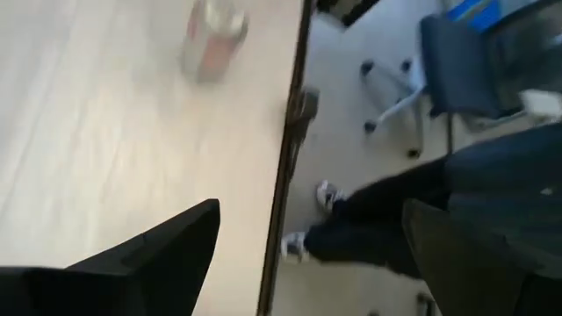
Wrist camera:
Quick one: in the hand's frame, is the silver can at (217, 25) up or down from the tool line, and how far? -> up 0.089 metres
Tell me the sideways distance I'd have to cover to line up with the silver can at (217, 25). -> left 0.084 metres
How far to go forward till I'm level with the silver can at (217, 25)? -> 0.245 metres
